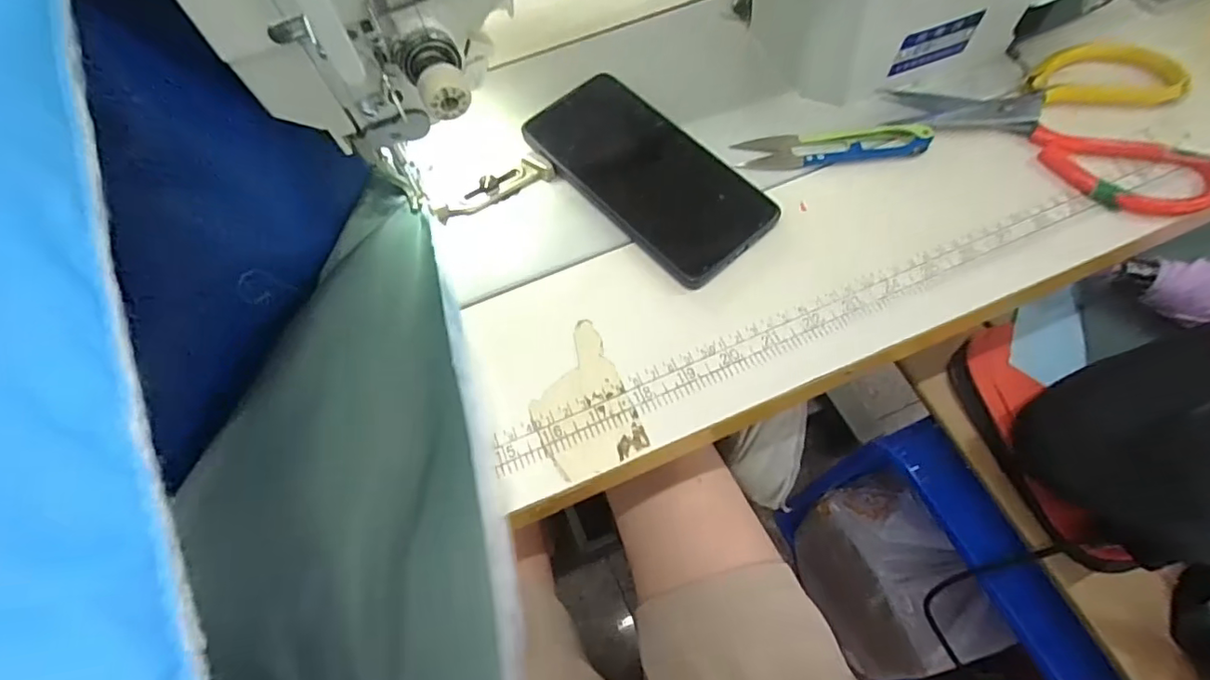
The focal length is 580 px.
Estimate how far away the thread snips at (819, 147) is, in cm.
36.4
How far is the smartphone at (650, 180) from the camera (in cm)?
35.8
